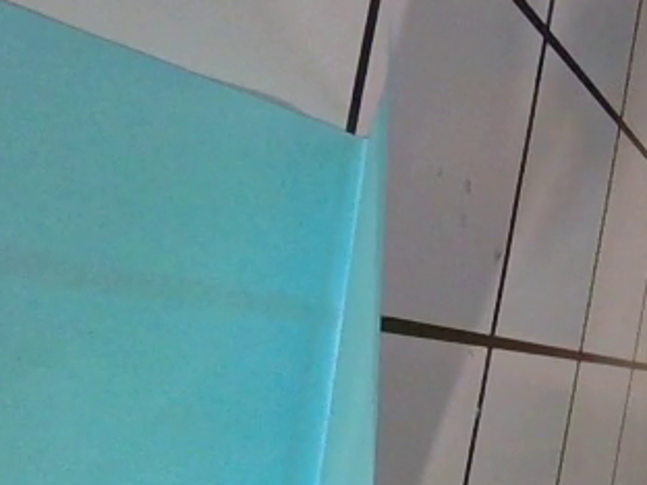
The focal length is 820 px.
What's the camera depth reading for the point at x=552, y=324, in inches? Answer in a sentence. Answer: The point at x=552, y=324 has a depth from the camera of 11.9 in.
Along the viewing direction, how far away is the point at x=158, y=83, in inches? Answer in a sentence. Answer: The z-distance from the camera to the point at x=158, y=83 is 5.1 in.
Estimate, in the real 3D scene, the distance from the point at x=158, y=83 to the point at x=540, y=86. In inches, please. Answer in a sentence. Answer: From the point at x=158, y=83 to the point at x=540, y=86 it is 6.5 in.
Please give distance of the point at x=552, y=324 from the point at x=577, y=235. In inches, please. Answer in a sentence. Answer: The real-world distance between the point at x=552, y=324 and the point at x=577, y=235 is approximately 1.5 in.
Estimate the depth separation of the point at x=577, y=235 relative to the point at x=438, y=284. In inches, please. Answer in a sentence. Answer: The distance from the camera to the point at x=577, y=235 exceeds that to the point at x=438, y=284 by 3.8 in.
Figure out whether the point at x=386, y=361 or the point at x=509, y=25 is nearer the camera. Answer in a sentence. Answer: Between the point at x=509, y=25 and the point at x=386, y=361, the one closer to the camera is the point at x=386, y=361.
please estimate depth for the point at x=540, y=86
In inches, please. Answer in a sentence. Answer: Looking through the camera, the point at x=540, y=86 is about 10.4 in away.
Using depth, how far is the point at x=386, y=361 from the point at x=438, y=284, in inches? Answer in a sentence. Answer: distance from the point at x=386, y=361 to the point at x=438, y=284 is roughly 1.2 in
